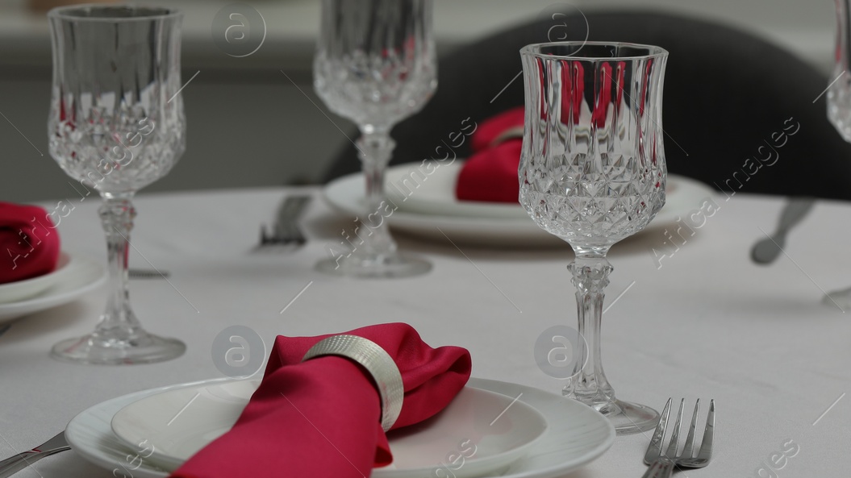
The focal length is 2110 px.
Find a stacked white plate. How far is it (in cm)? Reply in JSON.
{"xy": [417, 451], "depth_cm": 87.8}
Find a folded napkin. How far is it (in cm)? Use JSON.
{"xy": [314, 438], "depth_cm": 80.3}
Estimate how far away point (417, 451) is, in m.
0.878
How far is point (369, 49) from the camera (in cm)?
127.8
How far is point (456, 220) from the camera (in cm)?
130.2
